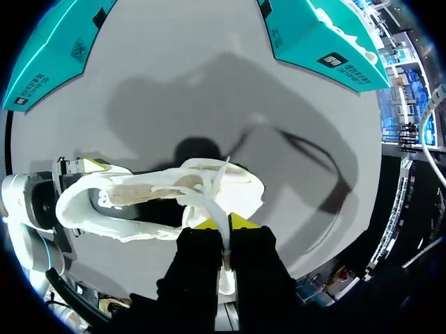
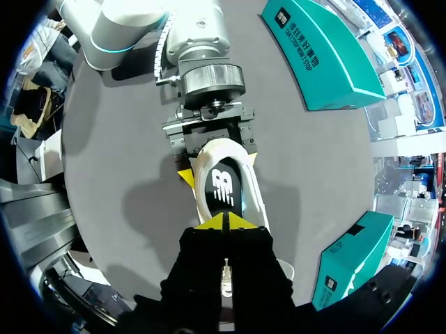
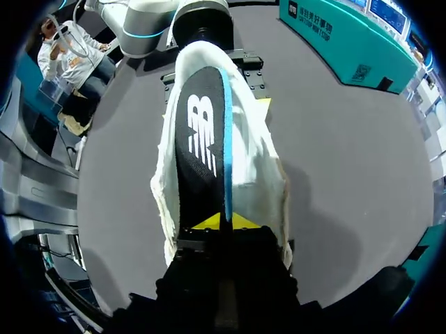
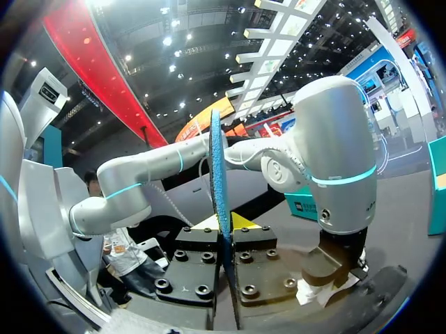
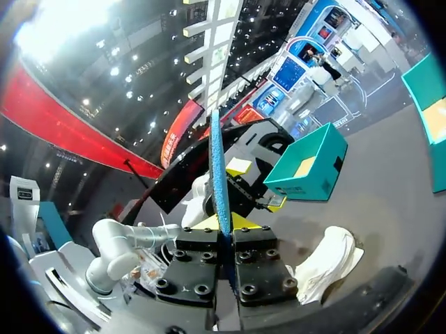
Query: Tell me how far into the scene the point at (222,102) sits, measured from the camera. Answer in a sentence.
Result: The z-distance from the camera to the point at (222,102) is 732.5 cm.
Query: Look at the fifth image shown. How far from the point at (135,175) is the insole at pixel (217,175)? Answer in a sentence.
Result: Going straight from the insole at pixel (217,175) to the point at (135,175) covers 758.1 cm.
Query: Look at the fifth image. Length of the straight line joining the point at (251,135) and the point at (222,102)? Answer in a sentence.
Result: Measured point to point, the point at (251,135) and the point at (222,102) are 513.6 cm apart.
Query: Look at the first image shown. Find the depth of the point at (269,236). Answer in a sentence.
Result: The z-distance from the camera to the point at (269,236) is 8.0 cm.
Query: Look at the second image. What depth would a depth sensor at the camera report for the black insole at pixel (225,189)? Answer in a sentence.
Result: Measured from the camera, the black insole at pixel (225,189) is 21.8 cm away.
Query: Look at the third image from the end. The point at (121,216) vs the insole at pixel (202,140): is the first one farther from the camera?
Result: Yep
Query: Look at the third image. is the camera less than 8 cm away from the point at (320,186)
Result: Nope
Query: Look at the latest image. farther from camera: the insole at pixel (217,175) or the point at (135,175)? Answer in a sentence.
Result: Out of the insole at pixel (217,175) and the point at (135,175), the one further from the camera is the point at (135,175).
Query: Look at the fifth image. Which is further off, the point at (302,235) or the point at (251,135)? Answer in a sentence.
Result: Comparing the point at (251,135) and the point at (302,235), the more distant object is the point at (251,135).
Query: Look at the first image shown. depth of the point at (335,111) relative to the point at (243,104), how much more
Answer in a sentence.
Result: Behind the point at (243,104), at a greater camera distance, sits the point at (335,111), by 5.1 cm.
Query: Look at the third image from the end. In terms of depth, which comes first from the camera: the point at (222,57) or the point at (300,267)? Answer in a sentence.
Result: Of the point at (222,57) and the point at (300,267), the lower depth value goes to the point at (222,57).
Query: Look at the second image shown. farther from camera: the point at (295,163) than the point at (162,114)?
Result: Yep
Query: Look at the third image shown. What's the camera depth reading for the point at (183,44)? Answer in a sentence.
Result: From the lens, the point at (183,44) is about 12.6 cm away.
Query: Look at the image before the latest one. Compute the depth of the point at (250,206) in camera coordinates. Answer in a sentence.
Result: Judging by eye, the point at (250,206) is 267.8 cm from the camera.
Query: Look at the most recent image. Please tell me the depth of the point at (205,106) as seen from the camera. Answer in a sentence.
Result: The camera sees the point at (205,106) at a depth of 709.2 cm.
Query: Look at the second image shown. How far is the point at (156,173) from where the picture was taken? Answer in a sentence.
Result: The point at (156,173) appears at a camera distance of 23.9 cm.
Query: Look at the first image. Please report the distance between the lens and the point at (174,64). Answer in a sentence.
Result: The range from the camera to the point at (174,64) is 19.7 cm.
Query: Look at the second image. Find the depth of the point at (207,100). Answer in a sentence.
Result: Seen from the camera, the point at (207,100) lies at a depth of 14.8 cm.
